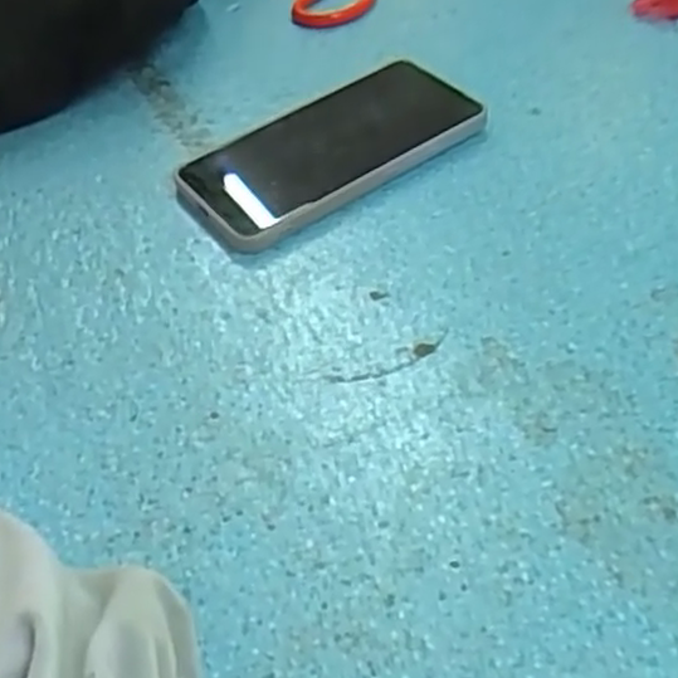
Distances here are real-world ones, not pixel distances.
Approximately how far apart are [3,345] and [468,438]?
0.698 ft

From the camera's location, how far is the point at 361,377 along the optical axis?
0.380 m

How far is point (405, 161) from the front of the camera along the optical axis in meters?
0.462

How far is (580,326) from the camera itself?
0.394 m

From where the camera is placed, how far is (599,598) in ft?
1.035

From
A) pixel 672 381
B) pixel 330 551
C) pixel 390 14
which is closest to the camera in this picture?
pixel 330 551

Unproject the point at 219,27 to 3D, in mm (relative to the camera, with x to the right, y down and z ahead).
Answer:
(-81, -212, 584)

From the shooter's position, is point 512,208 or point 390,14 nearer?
point 512,208

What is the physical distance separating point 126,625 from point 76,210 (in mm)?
262

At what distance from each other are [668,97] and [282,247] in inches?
9.50

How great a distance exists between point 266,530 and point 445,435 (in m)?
0.080

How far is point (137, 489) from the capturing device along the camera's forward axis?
350mm

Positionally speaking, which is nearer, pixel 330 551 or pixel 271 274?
pixel 330 551

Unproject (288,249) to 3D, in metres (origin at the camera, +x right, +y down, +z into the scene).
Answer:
(-0.025, -0.044, 0.434)

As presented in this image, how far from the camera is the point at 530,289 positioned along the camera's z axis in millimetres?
408

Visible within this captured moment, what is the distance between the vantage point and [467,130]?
0.476 m

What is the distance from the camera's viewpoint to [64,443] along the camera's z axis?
366 millimetres

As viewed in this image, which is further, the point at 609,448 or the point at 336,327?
the point at 336,327

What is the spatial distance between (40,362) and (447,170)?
0.749 ft

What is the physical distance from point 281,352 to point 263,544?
0.090 metres

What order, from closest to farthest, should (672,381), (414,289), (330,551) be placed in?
1. (330,551)
2. (672,381)
3. (414,289)

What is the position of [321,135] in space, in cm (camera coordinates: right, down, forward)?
(-1.0, -11.1, 47.5)

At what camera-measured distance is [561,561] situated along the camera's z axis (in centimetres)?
32.4
